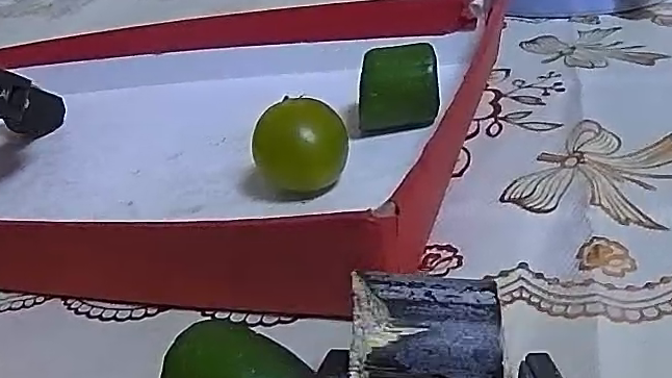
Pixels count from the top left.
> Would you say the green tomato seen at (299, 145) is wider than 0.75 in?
yep
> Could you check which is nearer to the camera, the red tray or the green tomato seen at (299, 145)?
the red tray
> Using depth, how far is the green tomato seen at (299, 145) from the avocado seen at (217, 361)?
about 4.9 in
